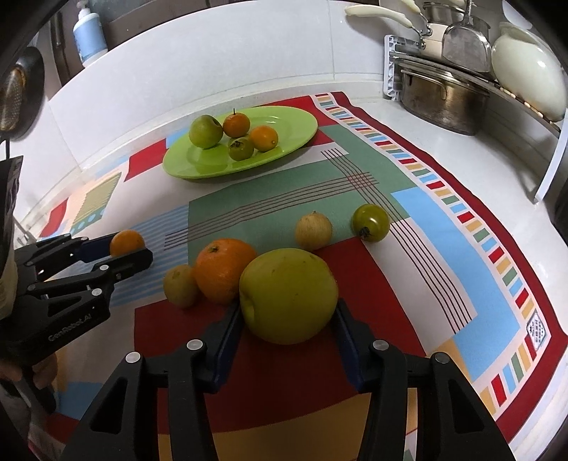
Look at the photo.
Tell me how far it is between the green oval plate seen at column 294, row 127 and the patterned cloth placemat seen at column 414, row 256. Approximately 0.228 metres.
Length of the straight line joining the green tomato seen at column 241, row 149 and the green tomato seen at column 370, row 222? Approximately 0.162 metres.
